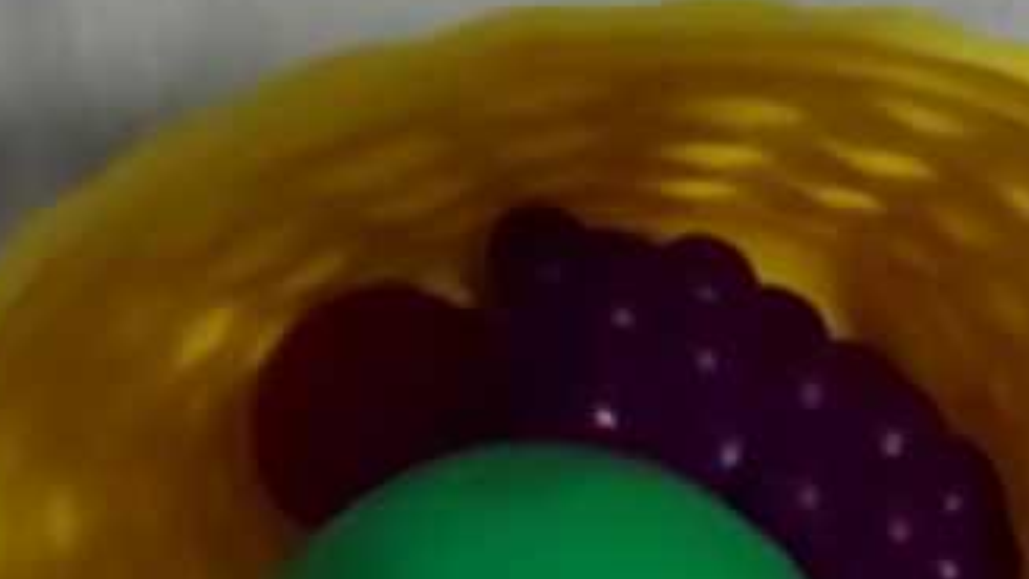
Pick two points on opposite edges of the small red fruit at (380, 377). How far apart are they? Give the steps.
Actual size ≈ 4.9 cm
Edge pixels: (256, 451), (478, 319)
Apparent size = √((478 − 256)² + (451 − 319)²) = 258 px
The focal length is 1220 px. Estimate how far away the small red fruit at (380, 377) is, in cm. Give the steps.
Depth = focal length × actual size / apparent size = 1220 × 4.9 / 258 = 23.2 cm
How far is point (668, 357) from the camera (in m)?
0.213
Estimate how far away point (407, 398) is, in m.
0.220
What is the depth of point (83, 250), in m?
0.171
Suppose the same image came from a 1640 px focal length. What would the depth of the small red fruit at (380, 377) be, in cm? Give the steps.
Depth = focal length × actual size / apparent size = 1640 × 4.9 / 258 = 31.1 cm
